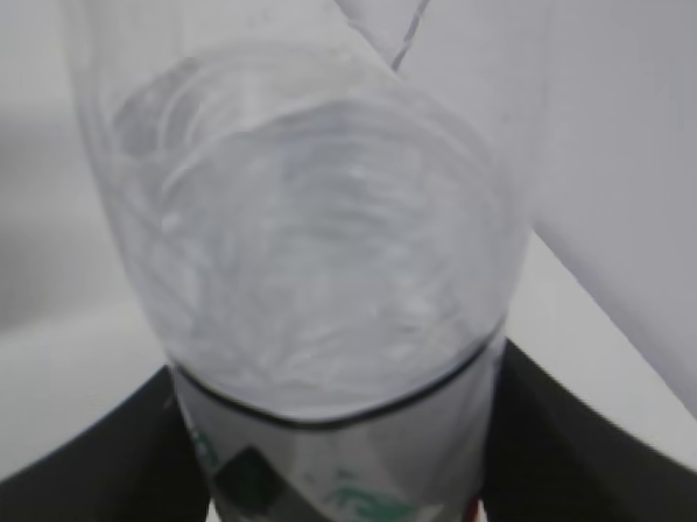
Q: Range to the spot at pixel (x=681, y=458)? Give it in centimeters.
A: 33.2 centimeters
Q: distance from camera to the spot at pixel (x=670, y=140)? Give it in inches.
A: 13.6 inches
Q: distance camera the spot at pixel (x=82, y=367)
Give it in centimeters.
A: 24.9 centimeters
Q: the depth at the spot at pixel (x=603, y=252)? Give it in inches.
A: 15.6 inches
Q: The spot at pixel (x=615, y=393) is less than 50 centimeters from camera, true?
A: yes
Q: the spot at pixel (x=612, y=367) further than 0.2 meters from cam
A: yes
